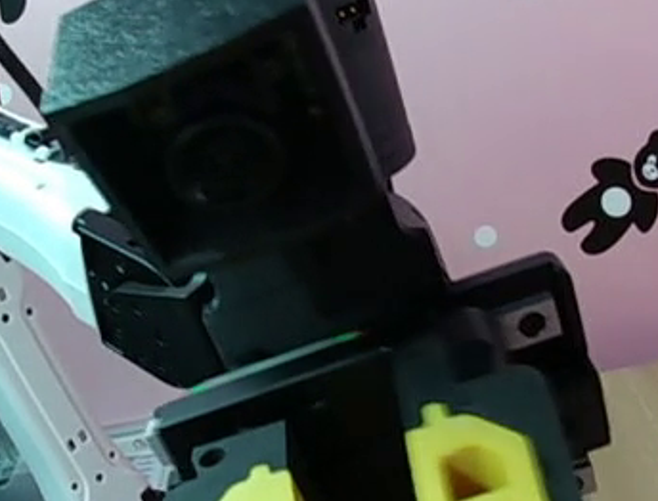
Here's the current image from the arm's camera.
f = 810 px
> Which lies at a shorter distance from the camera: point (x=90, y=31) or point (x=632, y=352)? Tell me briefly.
Point (x=90, y=31).
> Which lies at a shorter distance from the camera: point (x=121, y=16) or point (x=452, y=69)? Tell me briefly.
Point (x=121, y=16).
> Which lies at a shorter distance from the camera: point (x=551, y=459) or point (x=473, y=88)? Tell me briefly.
Point (x=551, y=459).
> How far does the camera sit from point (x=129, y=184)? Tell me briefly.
11.7cm from the camera.
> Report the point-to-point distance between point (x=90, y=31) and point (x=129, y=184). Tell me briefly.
Somewhere around 2.4cm.
